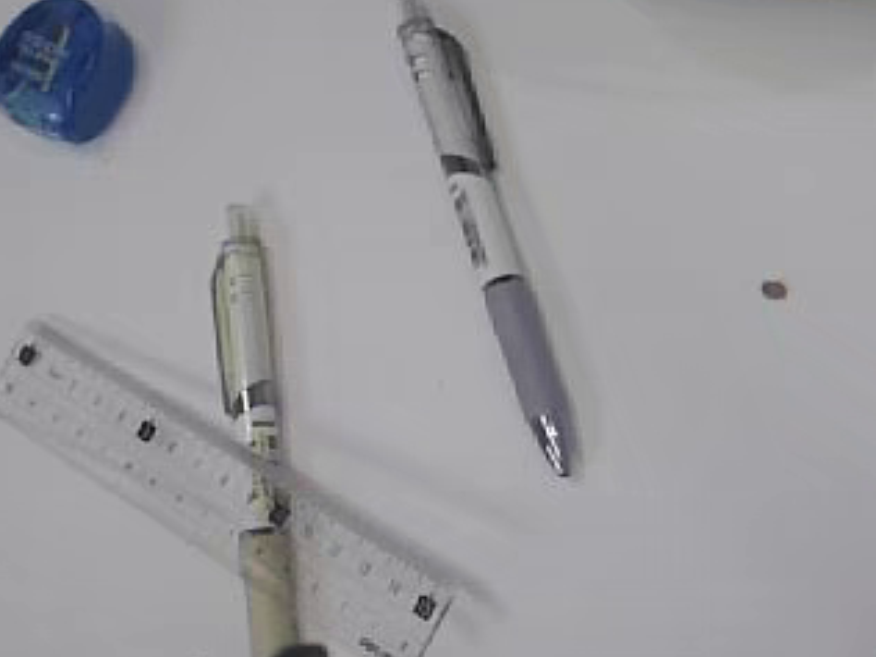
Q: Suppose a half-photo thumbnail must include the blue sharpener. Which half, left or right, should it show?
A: left
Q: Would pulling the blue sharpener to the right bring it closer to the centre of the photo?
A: yes
